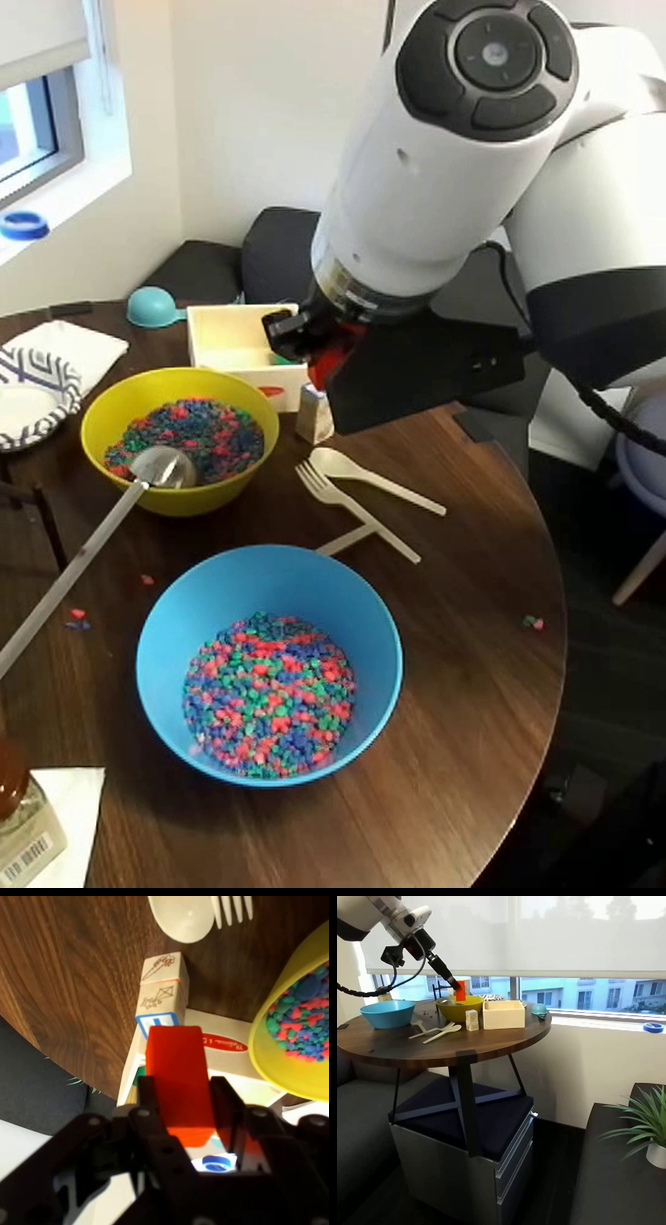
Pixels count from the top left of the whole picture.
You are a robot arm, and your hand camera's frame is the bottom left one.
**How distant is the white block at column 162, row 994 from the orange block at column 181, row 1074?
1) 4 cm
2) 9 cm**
2) 9 cm

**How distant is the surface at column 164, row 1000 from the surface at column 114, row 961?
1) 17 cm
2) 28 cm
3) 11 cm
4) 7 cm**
4) 7 cm

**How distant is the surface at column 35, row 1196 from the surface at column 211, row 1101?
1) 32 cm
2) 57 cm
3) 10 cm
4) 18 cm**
3) 10 cm

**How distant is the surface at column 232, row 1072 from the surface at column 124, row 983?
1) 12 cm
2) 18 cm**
1) 12 cm

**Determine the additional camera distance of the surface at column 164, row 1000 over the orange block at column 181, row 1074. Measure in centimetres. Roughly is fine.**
6 cm

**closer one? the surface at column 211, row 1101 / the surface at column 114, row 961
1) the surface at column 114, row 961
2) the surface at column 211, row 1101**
2) the surface at column 211, row 1101

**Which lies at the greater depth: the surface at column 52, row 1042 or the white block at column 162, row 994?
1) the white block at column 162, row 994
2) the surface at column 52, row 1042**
2) the surface at column 52, row 1042

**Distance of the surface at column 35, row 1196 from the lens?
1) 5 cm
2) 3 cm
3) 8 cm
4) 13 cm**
3) 8 cm

